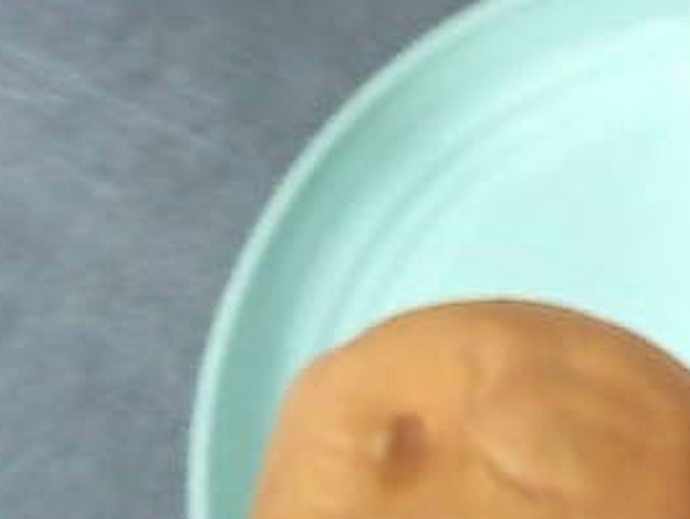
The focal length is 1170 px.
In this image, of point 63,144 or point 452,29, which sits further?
point 63,144

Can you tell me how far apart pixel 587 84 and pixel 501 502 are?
0.175m

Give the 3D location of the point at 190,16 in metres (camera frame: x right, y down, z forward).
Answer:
(-0.037, -0.060, 0.310)

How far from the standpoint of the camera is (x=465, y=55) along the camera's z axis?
252 mm

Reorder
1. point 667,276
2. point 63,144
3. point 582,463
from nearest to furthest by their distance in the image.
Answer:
point 582,463, point 667,276, point 63,144

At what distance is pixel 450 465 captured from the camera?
0.090 metres

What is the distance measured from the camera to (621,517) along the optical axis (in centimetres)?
8.6

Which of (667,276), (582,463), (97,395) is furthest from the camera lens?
(97,395)

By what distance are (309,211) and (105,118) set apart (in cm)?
8.1

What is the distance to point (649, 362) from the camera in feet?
0.331

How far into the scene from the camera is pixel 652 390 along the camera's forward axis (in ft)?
0.319

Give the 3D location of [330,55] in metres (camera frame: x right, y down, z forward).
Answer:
(-0.003, -0.048, 0.290)

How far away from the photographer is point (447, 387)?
0.316 feet

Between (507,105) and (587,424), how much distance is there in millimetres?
167

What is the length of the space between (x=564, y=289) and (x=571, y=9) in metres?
0.058

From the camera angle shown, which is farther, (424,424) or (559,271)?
(559,271)

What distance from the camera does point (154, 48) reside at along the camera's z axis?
1.021ft

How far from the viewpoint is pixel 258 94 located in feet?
0.968

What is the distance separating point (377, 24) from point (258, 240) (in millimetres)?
68

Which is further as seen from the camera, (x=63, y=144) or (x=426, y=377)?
(x=63, y=144)

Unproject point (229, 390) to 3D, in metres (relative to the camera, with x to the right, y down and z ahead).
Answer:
(-0.024, 0.027, 0.248)

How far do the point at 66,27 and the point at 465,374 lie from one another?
0.821ft

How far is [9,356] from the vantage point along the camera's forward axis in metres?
0.302
